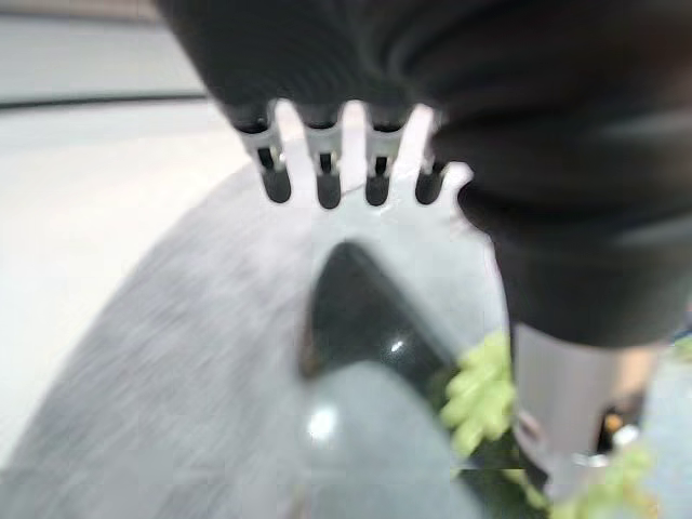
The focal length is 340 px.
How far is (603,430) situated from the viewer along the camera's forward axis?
0.316 ft

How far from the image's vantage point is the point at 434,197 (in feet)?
0.485

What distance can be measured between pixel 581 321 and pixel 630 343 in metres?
0.011

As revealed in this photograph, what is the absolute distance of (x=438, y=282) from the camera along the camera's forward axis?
475 mm

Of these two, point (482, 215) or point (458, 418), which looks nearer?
point (482, 215)

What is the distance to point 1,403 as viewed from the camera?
0.537 meters

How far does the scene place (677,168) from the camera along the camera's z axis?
4.2cm

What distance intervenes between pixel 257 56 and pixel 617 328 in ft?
0.284

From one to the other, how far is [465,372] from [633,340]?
0.296 metres

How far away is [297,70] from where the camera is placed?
0.060m

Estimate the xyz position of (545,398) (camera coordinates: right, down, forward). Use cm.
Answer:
(5.7, 3.5, 10.0)

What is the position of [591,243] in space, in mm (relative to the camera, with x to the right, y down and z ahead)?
(32, -5, 45)

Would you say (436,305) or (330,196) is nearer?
(330,196)

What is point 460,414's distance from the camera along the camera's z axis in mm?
323

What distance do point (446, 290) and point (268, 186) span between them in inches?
14.23

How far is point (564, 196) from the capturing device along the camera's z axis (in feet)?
0.145

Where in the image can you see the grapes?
(476, 395)
